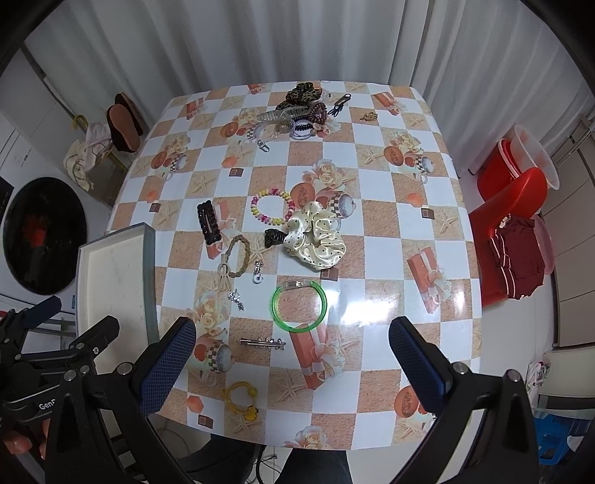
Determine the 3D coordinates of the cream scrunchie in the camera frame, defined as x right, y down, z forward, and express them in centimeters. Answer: [2.8, -2.1, 33.1]
